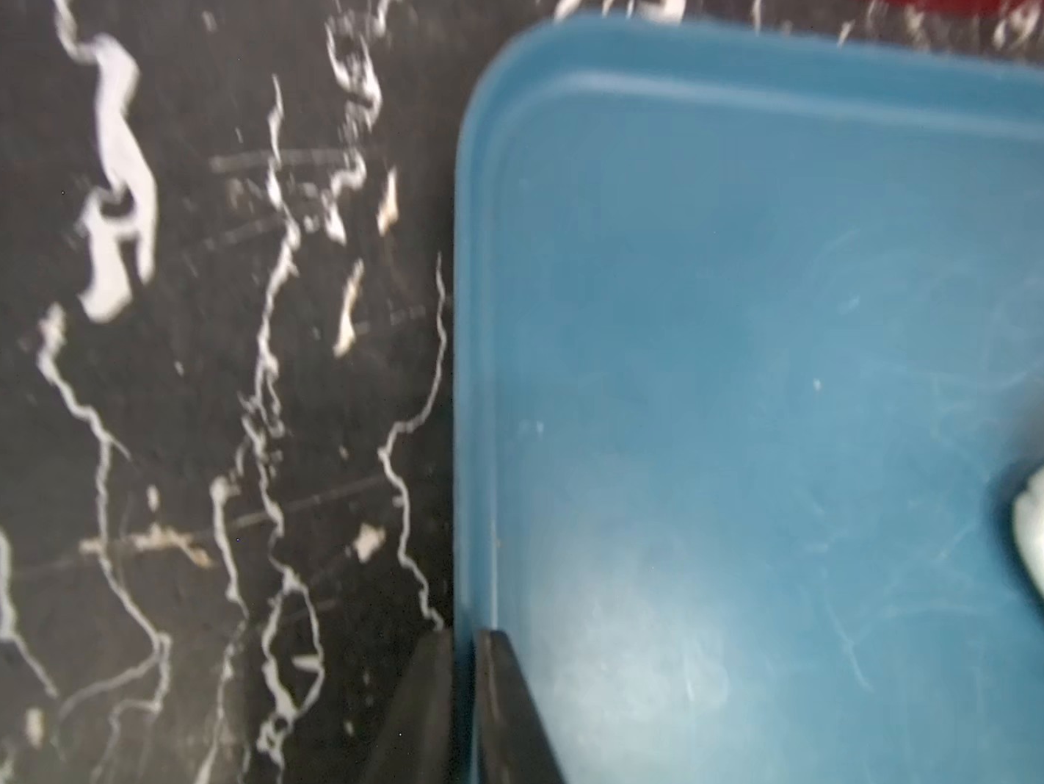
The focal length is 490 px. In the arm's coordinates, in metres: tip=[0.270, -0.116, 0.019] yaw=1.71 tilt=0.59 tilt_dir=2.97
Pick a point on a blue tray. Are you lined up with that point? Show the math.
Blue tray: at (824, 274)
Where the gripper would land: (463, 644)
Error right in the picture: about 0.089 m
Error up in the picture: about 0.075 m
Picture right, in the arm's axes = (cos(yaw), sin(yaw)) = (cos(1.71), sin(1.71)) = (-0.139, 0.990)
Picture up, in the arm's axes = (-sin(yaw), cos(yaw)) = (-0.990, -0.139)
Move = error right * picture right + error up * picture up = 0.089 * (-0.139, 0.990) + 0.075 * (-0.990, -0.139) = (-0.087, 0.078) m
New position = tip + move = (0.270, -0.116) + (-0.087, 0.078) = (0.183, -0.038) m
Length of the move = sqrt((-0.087)^2 + 0.078^2) = 0.117 m
Lined up (within 0.02 m)? 0.117 >= 0.02, so no
